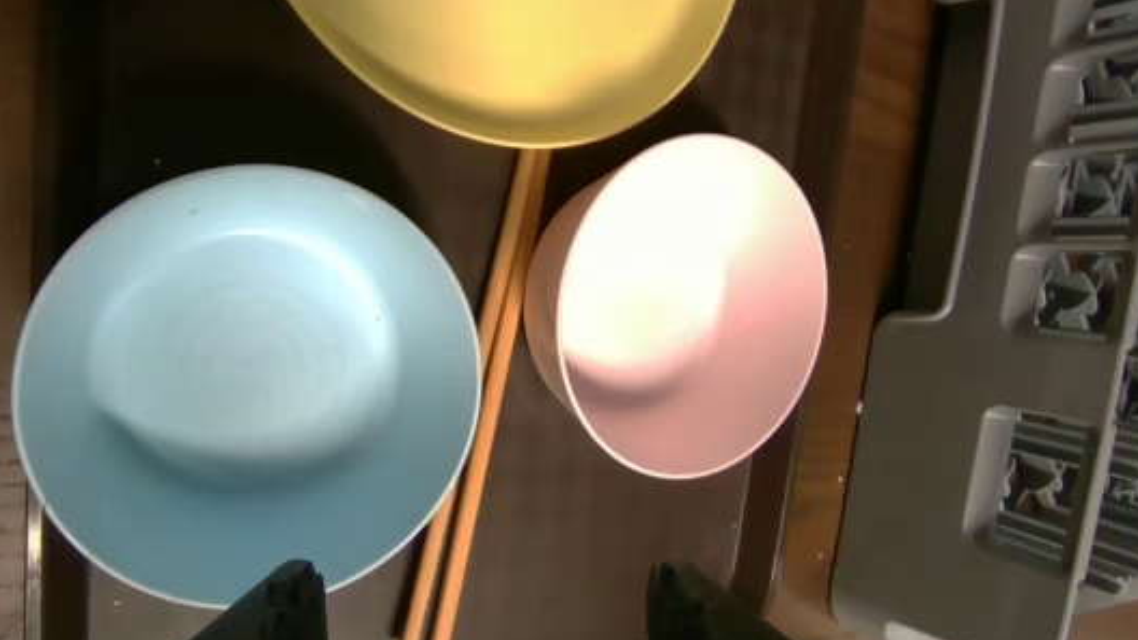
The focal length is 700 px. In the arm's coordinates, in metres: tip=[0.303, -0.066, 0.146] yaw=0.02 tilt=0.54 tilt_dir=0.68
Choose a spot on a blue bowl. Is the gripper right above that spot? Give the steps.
Blue bowl: pixel (248, 378)
Going straight down, the gripper lands at: (280, 393)
Error right in the image: about -0.010 m
Error up in the image: about 0.006 m
Image right, in the arm's axes = (cos(yaw), sin(yaw)) = (cos(0.02), sin(0.02)) = (1.000, 0.020)
Image up, in the arm's axes = (-sin(yaw), cos(yaw)) = (-0.020, 1.000)
Move = error right * image right + error up * image up = -0.010 * (1.000, 0.020) + 0.006 * (-0.020, 1.000) = (-0.010, 0.006) m
Goal = tip + move = (0.303, -0.066) + (-0.010, 0.006) = (0.293, -0.060) m
Length of the move = sqrt((-0.010)^2 + 0.006^2) = 0.012 m
Lined up (within 0.02 m)? 0.012 < 0.02, so yes
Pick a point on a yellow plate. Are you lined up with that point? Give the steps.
Yellow plate: pixel (531, 52)
Going straight down, the gripper lands at: (280, 393)
Error right in the image: about 0.086 m
Error up in the image: about 0.116 m
Image right, in the arm's axes = (cos(yaw), sin(yaw)) = (cos(0.02), sin(0.02)) = (1.000, 0.020)
Image up, in the arm's axes = (-sin(yaw), cos(yaw)) = (-0.020, 1.000)
Move = error right * image right + error up * image up = 0.086 * (1.000, 0.020) + 0.116 * (-0.020, 1.000) = (0.084, 0.118) m
Goal = tip + move = (0.303, -0.066) + (0.084, 0.118) = (0.387, 0.052) m
Length of the move = sqrt(0.084^2 + 0.118^2) = 0.145 m
Lined up (within 0.02 m)? 0.145 >= 0.02, so no
